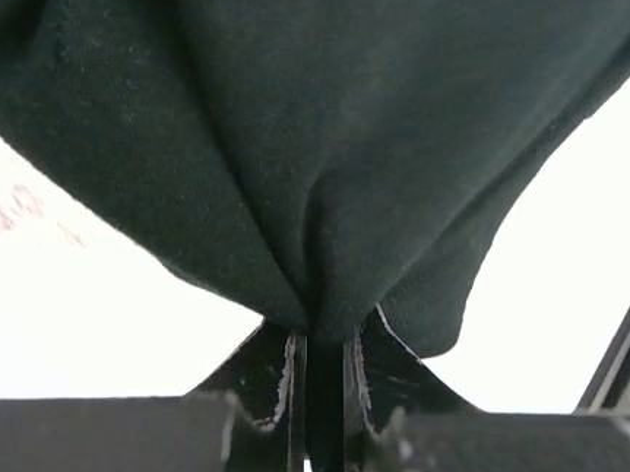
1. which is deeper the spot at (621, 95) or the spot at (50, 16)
spot at (621, 95)
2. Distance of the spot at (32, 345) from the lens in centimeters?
29.5
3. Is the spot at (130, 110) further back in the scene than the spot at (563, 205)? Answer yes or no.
no
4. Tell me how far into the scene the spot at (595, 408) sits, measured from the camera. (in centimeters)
44.8
